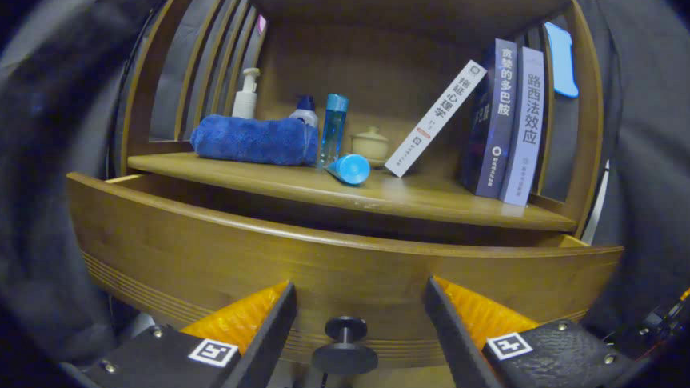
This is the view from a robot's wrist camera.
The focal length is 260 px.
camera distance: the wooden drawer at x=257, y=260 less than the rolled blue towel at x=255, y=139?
Yes
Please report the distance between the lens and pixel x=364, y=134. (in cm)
That's 45.7 cm.
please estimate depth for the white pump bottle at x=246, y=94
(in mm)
That's 448 mm.
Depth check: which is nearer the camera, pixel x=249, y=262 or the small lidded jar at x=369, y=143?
Pixel x=249, y=262 is in front.
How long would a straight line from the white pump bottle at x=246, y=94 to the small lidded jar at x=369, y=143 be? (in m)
Approximately 0.263 m.
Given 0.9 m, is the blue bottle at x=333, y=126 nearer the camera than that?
Yes
